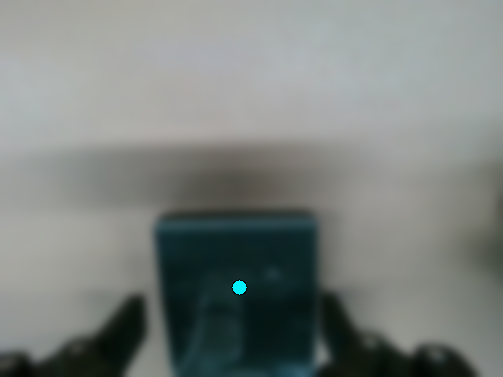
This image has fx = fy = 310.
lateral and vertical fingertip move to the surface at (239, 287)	right by 0.004 m and up by 0.021 m
